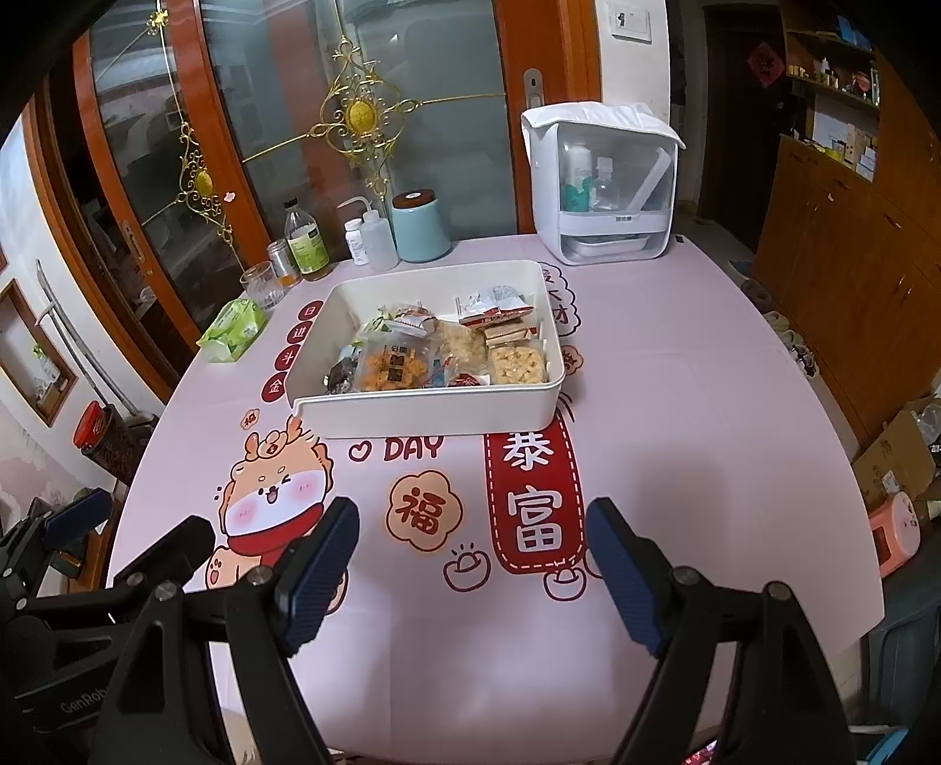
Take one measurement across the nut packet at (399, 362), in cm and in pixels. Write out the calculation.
Actual size ≈ 8.4 cm
Edge pixels: (358, 361), (431, 363)
Size in the image = √((431 − 358)² + (363 − 361)²) = 73 px
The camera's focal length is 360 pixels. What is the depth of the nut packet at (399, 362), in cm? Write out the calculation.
Distance from the camera = focal length × actual size ÷ size in the image = 360 × 8.4 ÷ 73 = 41.4 cm
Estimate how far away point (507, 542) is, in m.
0.32
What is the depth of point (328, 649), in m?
0.26
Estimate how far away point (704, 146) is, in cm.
187.8
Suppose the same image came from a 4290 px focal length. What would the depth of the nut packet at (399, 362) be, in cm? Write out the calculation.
Distance from the camera = focal length × actual size ÷ size in the image = 4290 × 8.4 ÷ 73 = 493.6 cm
